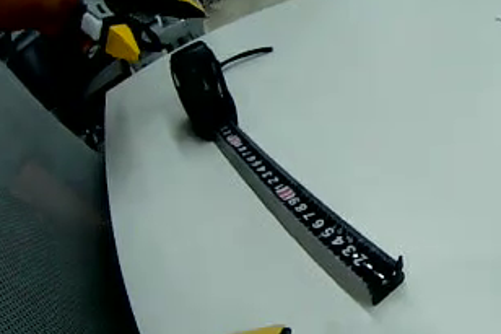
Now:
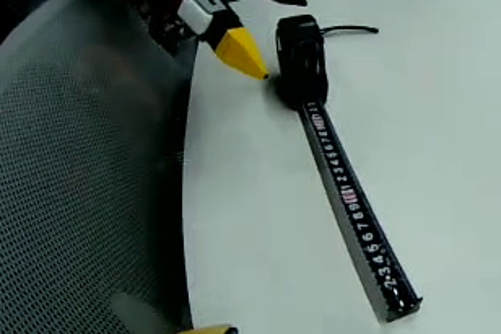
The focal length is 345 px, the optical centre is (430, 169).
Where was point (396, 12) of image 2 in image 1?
[286, 29]
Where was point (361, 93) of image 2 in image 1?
[272, 103]
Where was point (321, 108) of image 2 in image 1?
[234, 128]
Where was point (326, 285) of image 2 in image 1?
[291, 293]
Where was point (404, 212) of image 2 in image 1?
[349, 189]
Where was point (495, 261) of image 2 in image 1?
[466, 201]
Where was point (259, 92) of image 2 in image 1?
[172, 137]
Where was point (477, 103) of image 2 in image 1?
[389, 73]
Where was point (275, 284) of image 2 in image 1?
[237, 312]
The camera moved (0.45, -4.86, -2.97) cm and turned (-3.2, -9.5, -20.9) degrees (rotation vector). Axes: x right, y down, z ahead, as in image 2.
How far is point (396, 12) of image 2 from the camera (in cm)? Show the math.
Match in image 1: (286, 29)
Lens distortion: too large to triangulate
Depth by eye ≈ 54.6 cm
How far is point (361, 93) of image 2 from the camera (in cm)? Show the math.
Match in image 1: (272, 103)
Lens distortion: too large to triangulate
Depth by eye ≈ 37.9 cm
